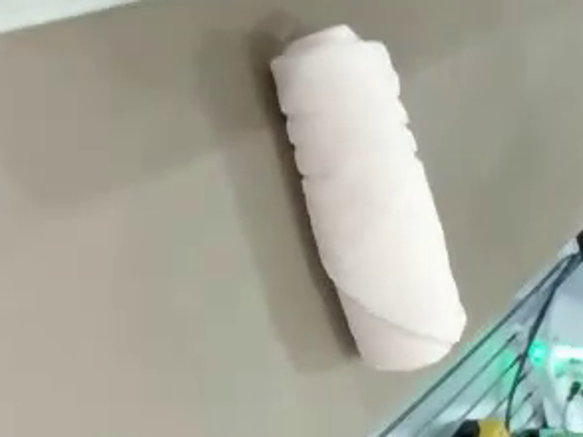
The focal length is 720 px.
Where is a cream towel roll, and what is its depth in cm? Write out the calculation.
Location: (369, 201)
Opposite edges: (319, 32), (417, 365)
Apparent span = sqrt((417 - 319)^2 + (365 - 32)^2) = 347 px
Actual span: about 21.0 cm
Depth = focal length * actual span / apparent span = 720 * 21.0 / 347 = 43.6 cm
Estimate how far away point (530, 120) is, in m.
0.676
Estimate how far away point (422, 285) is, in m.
0.430
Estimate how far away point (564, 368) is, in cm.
92.6
